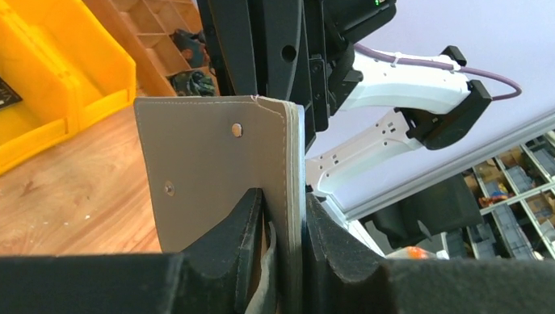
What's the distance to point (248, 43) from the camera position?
Around 0.18m.

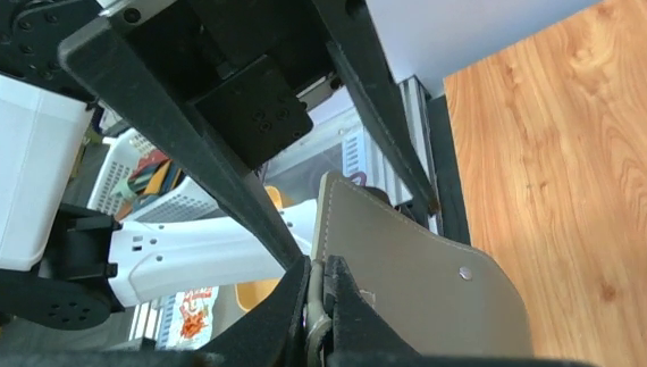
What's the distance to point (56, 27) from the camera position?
Around 0.24m.

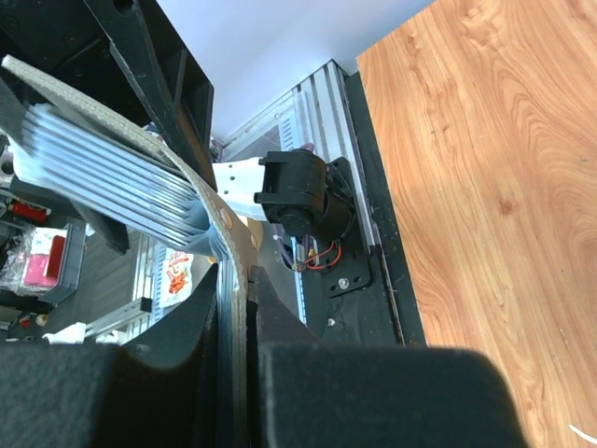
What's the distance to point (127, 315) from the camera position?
Around 0.82m.

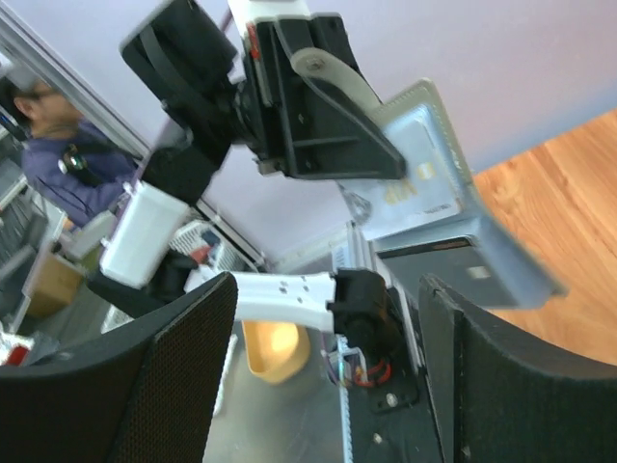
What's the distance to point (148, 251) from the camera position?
Around 0.48m.

